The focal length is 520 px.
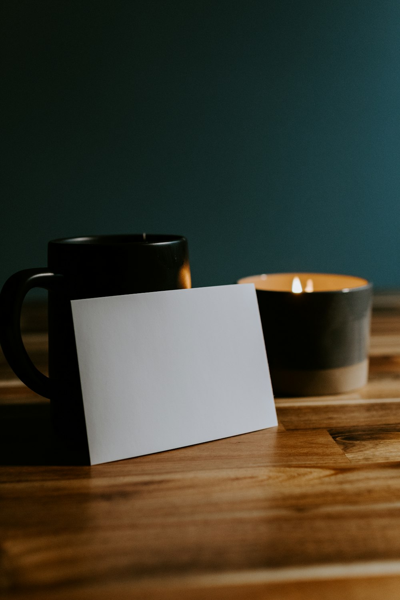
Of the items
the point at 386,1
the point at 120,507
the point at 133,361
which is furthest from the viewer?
the point at 386,1

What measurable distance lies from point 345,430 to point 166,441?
5.7 inches

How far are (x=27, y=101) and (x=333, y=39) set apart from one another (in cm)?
78

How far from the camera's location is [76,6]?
125 cm

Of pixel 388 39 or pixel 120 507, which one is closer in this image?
pixel 120 507

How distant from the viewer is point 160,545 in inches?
10.1

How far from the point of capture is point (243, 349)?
40 cm

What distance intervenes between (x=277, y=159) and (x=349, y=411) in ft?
3.31

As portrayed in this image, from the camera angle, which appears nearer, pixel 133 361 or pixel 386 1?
pixel 133 361

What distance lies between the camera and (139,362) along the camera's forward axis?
36 cm

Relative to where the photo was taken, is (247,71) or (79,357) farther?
(247,71)

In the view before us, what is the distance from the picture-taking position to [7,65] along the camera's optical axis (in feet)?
4.16

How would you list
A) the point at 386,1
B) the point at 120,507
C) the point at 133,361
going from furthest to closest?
the point at 386,1 > the point at 133,361 > the point at 120,507

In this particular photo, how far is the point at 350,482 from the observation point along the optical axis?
0.32 metres

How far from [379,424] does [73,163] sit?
112cm

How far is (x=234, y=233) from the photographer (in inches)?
53.6

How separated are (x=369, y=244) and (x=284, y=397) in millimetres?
1018

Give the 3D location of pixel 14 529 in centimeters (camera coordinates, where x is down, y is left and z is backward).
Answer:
(12, 10, -27)

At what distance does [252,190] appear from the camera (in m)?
1.35

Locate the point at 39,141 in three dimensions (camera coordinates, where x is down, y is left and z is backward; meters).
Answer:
(-0.40, 0.41, -1.31)

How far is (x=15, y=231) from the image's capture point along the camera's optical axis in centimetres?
133

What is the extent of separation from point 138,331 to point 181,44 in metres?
1.12

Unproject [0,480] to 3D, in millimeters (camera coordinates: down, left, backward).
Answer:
(113, 125, -324)
